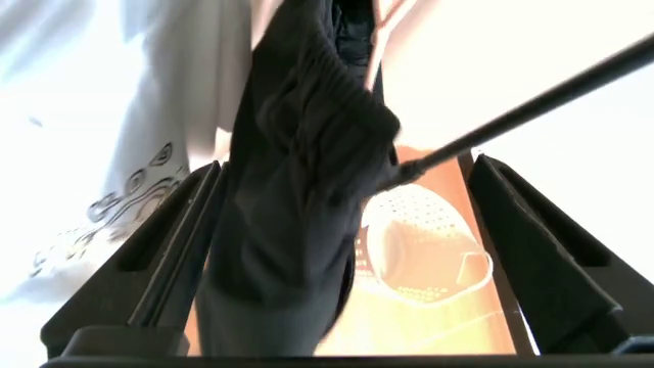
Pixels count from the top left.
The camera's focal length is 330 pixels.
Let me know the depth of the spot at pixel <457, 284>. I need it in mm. I'd say 1086mm.
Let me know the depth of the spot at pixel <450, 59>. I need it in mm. I'd say 746mm.
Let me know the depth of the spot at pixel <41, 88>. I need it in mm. I'd say 174mm.
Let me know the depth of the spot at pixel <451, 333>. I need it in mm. I'd say 1373mm.
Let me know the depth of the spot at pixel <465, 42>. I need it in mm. I'd say 691mm.
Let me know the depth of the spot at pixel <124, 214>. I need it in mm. I'd say 375mm.
